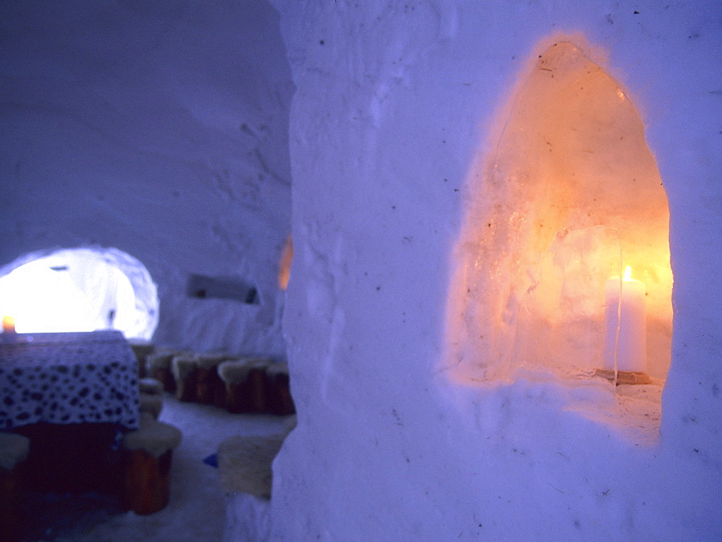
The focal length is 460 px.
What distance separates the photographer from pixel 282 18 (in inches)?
74.1

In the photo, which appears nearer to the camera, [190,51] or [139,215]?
[190,51]

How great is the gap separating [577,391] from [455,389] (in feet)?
0.89

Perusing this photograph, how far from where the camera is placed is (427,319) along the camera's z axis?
119cm

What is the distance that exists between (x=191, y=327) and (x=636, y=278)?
564 centimetres

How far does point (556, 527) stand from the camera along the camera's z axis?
0.89 m

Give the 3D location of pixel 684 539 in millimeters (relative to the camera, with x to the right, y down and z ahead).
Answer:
(504, 417, 717)

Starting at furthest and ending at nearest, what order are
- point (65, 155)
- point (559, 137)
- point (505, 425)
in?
point (65, 155) → point (559, 137) → point (505, 425)

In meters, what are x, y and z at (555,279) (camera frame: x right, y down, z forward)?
(0.57, 0.03, 1.34)

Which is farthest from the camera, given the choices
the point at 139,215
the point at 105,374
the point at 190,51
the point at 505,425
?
the point at 139,215

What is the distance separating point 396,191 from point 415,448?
67 cm

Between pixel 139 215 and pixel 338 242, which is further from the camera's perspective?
pixel 139 215

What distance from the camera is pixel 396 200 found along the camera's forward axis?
49.9 inches

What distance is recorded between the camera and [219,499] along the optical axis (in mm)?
2929

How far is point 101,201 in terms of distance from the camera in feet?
17.4

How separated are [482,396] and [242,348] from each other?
484 centimetres

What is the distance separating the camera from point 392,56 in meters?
1.31

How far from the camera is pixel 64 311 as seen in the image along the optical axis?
37.0 ft

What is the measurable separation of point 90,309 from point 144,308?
16.7 feet

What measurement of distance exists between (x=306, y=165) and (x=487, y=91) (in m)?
0.74

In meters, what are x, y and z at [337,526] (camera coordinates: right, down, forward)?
(-0.07, 0.75, 1.36)

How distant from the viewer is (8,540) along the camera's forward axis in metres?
2.12

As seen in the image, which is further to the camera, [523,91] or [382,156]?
[382,156]
